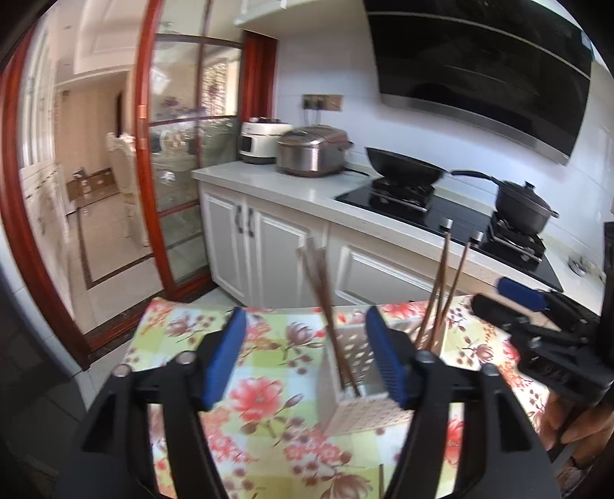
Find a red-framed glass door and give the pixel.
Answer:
[154,192]

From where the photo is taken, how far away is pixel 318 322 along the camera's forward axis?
16.50 inches

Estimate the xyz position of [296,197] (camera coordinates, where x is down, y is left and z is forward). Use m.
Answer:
(-0.171, 0.030, 0.730)

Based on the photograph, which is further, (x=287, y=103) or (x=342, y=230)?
(x=287, y=103)

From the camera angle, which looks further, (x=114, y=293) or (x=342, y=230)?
(x=114, y=293)

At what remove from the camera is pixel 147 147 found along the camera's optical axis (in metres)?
0.88

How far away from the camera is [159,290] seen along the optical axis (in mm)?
1440

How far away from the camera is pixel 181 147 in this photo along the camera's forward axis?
108.1cm

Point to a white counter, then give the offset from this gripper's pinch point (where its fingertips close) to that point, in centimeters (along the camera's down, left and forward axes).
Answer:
[292,184], offset (-28.6, 5.1, 72.7)

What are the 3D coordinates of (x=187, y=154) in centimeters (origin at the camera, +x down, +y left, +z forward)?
(-55.4, 66.6, 113.6)

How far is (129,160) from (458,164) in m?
2.26

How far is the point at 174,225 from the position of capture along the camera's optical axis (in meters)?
1.23

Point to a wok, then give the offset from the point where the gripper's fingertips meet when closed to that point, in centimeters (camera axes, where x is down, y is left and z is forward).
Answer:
[403, 165], offset (-30.5, -30.3, 52.9)

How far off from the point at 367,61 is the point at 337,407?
52.16 inches

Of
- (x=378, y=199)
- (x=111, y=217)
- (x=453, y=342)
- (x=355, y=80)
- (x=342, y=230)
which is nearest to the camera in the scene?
(x=453, y=342)

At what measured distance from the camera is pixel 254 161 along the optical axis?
1153mm

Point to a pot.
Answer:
(524, 204)

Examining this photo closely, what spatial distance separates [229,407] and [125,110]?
5281 millimetres

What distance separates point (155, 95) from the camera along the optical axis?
0.81m

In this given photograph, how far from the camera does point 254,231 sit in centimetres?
95.5

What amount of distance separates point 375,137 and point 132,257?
2.13 meters
